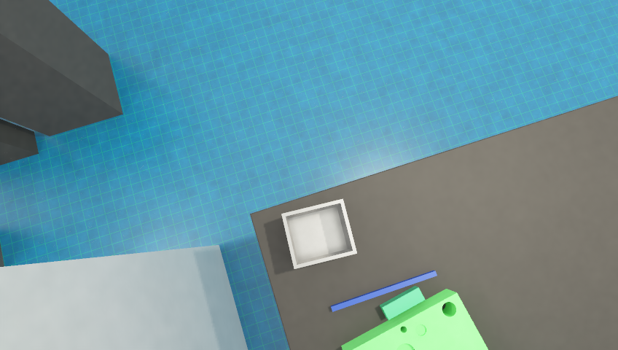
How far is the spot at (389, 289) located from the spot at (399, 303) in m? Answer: 0.03 meters.
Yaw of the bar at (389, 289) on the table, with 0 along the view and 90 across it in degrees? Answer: 71°.
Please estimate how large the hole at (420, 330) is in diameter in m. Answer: 0.02 meters.
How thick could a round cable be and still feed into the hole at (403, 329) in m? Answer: 0.01 meters.
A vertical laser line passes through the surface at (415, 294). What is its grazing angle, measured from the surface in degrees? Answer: 89°.
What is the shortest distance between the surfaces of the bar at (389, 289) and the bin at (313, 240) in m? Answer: 0.08 meters.
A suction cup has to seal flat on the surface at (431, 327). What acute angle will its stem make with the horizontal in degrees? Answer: 90°.
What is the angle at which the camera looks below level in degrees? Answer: 80°.
